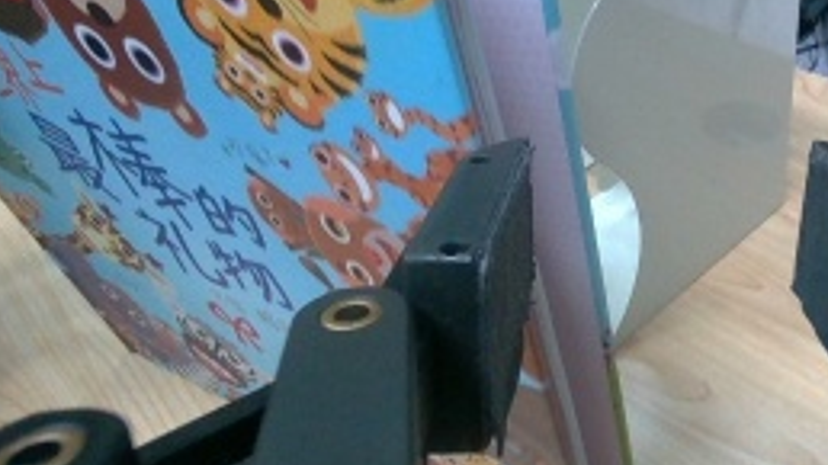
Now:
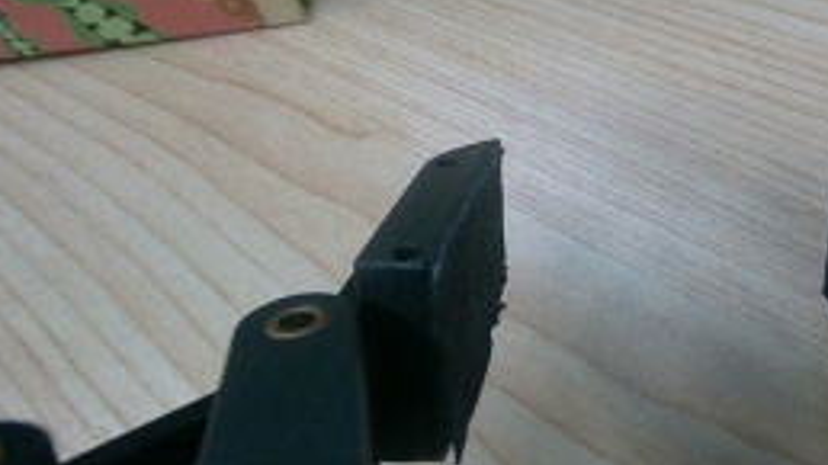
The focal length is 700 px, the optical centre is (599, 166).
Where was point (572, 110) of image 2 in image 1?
out of view
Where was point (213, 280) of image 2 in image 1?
out of view
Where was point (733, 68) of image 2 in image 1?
out of view
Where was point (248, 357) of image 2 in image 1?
on the gripper
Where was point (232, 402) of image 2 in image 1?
on the gripper
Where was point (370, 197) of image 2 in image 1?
out of view
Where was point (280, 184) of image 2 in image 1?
out of view
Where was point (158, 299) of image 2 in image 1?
out of view
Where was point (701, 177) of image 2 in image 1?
out of view
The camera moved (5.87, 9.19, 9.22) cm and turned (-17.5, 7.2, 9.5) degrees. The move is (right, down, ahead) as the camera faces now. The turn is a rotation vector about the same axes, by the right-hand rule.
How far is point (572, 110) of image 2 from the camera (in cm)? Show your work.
Match in image 1: out of view, so can't triangulate
Depth ≈ 15.3 cm
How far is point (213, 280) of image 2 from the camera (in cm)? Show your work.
Match in image 1: out of view, so can't triangulate
Depth ≈ 14.1 cm
